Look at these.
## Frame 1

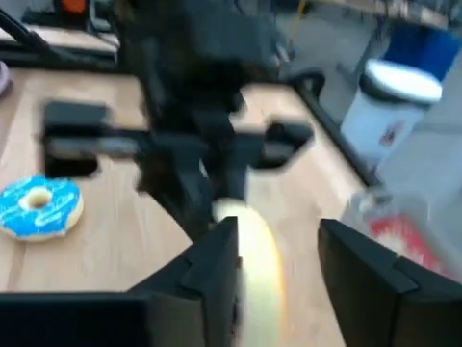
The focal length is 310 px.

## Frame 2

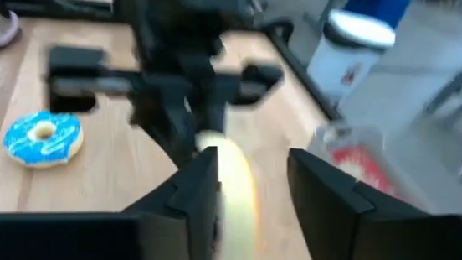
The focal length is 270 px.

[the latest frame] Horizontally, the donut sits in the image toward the left.
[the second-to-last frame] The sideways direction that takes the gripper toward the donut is left.
